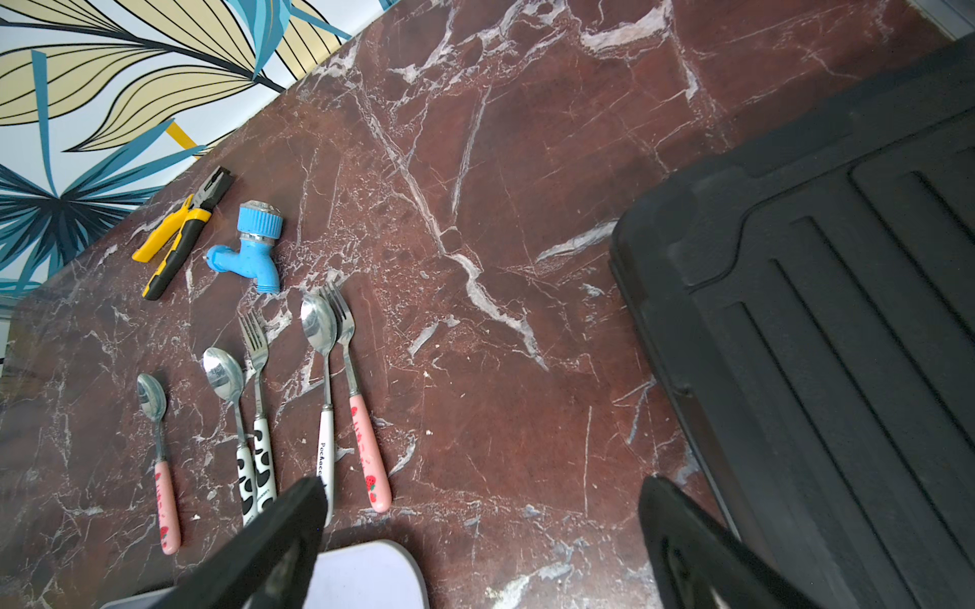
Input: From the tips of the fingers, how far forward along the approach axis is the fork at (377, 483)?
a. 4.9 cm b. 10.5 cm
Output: b
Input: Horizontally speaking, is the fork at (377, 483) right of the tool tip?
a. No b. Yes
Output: a
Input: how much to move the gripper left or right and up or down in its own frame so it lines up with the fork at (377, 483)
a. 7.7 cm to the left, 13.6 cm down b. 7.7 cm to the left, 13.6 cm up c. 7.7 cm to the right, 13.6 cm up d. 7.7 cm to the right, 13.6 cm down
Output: a
